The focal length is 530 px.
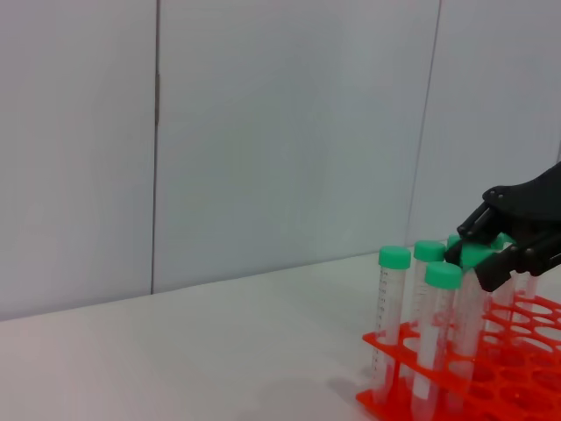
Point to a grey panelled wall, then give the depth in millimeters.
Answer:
(219, 132), 549 millimeters

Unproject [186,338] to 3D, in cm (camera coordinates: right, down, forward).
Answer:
(-7.6, 10.9, 46.2)

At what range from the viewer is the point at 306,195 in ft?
2.095

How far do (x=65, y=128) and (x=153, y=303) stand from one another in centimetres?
18.5

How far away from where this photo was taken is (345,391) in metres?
0.402

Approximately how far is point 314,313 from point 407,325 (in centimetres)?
14.9

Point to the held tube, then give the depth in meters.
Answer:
[474,255], 0.343 meters

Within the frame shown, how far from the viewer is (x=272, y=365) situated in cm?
43.0

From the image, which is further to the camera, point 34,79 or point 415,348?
point 34,79

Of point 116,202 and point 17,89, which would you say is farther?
point 116,202

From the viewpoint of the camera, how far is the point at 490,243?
0.356m

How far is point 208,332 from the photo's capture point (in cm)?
47.6

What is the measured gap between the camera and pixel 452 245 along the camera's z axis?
1.239 feet

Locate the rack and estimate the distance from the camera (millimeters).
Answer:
(456, 405), 336 millimeters

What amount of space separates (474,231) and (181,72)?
30.7 cm

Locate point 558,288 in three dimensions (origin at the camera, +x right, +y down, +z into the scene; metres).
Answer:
(0.351, 0.093, 0.666)

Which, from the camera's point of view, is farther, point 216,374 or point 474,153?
point 474,153

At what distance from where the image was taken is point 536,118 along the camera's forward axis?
0.879m

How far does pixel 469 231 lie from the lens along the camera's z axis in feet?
1.174

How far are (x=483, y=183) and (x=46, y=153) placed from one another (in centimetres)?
64.5
